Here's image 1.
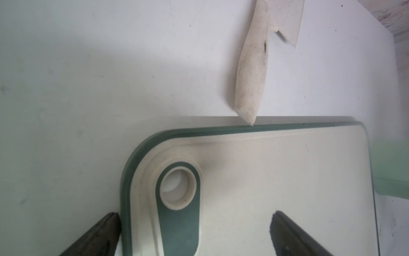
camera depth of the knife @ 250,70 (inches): 5.5
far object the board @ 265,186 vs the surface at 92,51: board @ 265,186
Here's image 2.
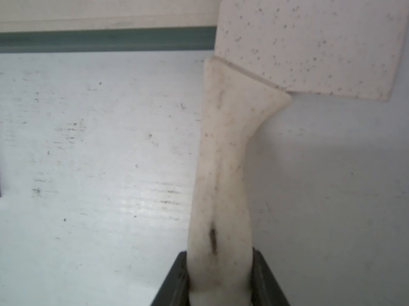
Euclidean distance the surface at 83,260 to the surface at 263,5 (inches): 6.0
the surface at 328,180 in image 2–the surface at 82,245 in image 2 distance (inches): 5.4
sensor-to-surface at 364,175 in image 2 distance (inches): 3.4
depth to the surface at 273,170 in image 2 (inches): 3.7
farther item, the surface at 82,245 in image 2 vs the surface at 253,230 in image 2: surface at 82,245 in image 2
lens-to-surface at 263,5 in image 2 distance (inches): 2.9
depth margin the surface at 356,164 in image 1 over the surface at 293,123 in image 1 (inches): 2.7
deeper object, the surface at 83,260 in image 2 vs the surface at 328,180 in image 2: surface at 83,260 in image 2
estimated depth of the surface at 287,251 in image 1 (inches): 3.2
